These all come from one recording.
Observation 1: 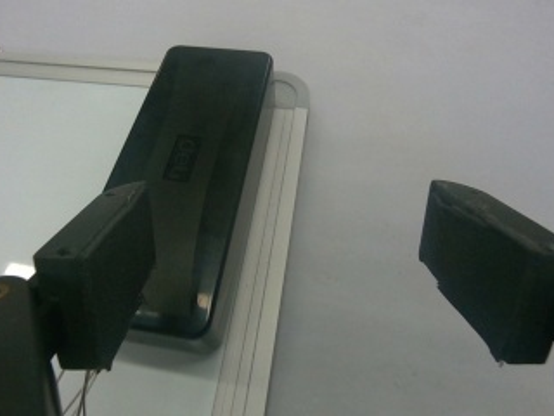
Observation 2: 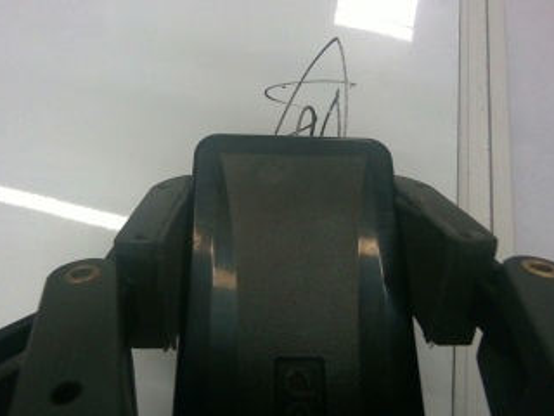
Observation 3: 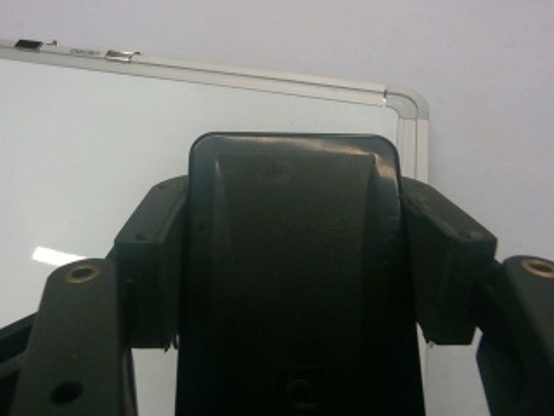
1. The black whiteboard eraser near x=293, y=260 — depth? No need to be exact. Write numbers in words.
three inches
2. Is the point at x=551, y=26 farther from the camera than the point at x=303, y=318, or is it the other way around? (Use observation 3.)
the point at x=551, y=26
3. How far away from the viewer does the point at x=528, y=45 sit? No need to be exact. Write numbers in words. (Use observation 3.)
eleven inches
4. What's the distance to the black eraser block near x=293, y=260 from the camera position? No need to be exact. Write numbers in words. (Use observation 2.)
three inches
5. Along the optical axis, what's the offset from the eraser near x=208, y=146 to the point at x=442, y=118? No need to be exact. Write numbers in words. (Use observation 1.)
two inches
